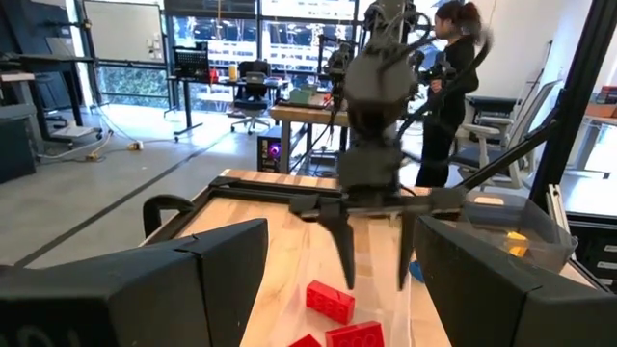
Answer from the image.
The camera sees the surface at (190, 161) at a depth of 3.31 m.
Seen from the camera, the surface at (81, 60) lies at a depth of 3.72 m.
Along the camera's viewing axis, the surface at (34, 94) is 3.21 m out.
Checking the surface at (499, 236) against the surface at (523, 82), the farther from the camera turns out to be the surface at (523, 82).
